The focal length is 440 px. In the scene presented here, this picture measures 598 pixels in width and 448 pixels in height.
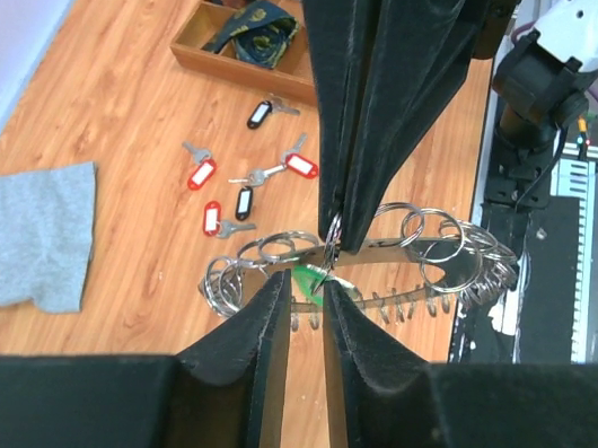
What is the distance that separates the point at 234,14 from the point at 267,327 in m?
0.638

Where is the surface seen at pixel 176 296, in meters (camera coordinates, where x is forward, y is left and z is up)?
(0.540, 0.149, -0.088)

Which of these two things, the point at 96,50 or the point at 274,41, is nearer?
the point at 274,41

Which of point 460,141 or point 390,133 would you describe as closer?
point 390,133

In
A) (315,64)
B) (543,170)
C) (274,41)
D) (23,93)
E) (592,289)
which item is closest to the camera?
(315,64)

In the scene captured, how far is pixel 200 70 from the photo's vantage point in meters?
0.659

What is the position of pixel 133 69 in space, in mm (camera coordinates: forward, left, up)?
(694, 259, 243)

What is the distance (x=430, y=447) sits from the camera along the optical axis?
31 millimetres

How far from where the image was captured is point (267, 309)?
4.18 inches

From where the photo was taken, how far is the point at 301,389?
475mm

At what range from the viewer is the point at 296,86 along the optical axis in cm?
58.1

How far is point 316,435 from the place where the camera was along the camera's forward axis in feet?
1.495

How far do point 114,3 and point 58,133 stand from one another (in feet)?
0.861

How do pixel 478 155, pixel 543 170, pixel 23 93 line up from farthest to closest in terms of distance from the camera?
pixel 23 93
pixel 478 155
pixel 543 170

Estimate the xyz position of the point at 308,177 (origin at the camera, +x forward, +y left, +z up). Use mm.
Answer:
(569, -13, 59)

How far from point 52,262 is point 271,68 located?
1.235ft

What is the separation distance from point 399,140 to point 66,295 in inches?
21.09

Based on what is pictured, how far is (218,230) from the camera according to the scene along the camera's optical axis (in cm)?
56.1

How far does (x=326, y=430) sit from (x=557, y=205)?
14.24 inches

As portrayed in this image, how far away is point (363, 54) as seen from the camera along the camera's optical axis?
0.367 feet

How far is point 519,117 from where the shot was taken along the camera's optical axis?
48.1 centimetres

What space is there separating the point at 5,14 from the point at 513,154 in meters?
0.777

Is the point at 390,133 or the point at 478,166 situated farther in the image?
the point at 478,166
